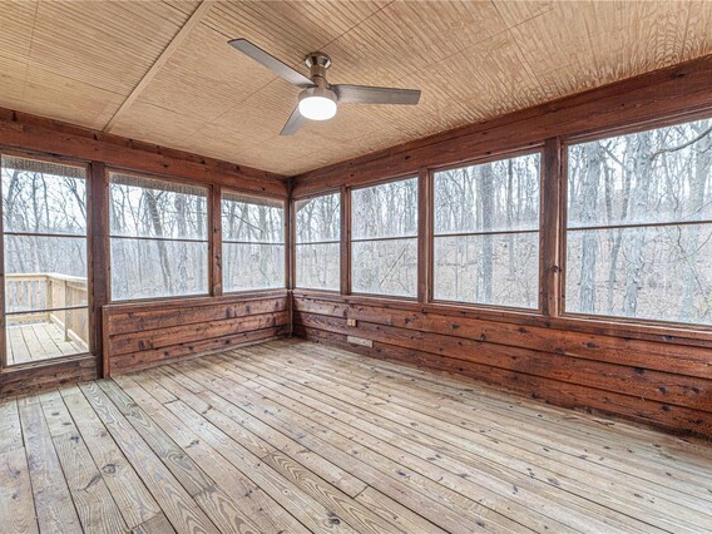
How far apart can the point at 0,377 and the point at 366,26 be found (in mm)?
4162

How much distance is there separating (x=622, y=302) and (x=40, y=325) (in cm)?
530

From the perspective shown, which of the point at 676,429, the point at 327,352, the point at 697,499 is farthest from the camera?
the point at 327,352

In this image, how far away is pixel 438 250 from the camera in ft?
12.3

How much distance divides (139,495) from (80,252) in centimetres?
277

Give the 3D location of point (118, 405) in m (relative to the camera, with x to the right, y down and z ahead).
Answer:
(-2.07, 1.20, 2.77)

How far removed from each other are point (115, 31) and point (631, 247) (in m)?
3.91

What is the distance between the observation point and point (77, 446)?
84.3 inches

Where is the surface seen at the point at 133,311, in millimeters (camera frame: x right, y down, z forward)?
(-2535, 506, 3633)

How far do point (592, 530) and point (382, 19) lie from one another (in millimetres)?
2820

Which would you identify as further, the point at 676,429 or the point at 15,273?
the point at 15,273

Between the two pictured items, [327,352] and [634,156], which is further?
[327,352]

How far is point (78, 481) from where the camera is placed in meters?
1.81

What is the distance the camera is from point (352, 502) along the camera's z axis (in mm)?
1708

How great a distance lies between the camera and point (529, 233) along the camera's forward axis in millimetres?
3127

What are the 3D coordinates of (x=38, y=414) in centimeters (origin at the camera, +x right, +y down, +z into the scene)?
(-261, 121, 259)

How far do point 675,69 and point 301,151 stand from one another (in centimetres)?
341

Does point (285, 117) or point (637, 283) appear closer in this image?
point (637, 283)

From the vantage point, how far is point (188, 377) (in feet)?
11.3

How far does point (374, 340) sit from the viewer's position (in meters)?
4.21

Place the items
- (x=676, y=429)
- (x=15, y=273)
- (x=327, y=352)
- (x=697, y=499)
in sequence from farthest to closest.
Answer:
1. (x=327, y=352)
2. (x=15, y=273)
3. (x=676, y=429)
4. (x=697, y=499)

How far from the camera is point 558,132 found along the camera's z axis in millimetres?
2891

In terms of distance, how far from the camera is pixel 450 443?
228 cm
